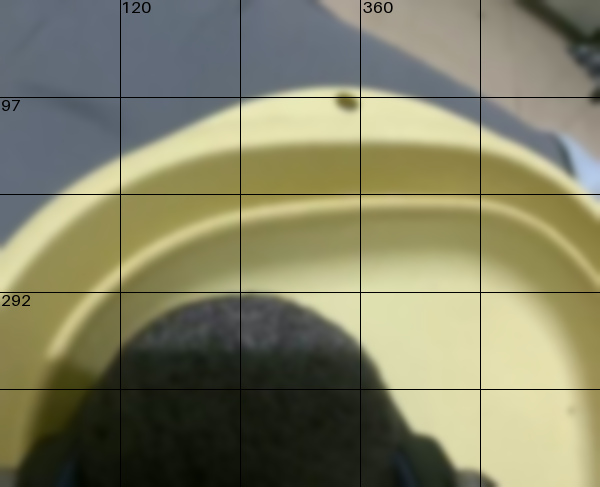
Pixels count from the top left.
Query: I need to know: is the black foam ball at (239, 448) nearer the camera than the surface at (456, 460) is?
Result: Yes
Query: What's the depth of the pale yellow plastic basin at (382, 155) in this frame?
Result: 12.5 cm
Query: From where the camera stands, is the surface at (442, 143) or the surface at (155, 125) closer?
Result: The surface at (442, 143)
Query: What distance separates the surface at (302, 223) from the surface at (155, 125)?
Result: 7.2 cm
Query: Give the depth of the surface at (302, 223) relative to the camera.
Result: 12.6 cm
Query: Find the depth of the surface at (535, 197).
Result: 14.2 cm
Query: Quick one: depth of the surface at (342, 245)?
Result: 13.5 cm
